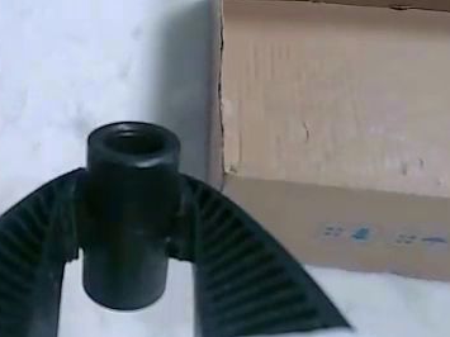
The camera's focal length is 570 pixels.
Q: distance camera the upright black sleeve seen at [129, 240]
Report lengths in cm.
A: 11.9 cm
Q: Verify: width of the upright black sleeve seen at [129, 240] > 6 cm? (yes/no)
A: No
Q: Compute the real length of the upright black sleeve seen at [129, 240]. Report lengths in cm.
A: 4.1 cm
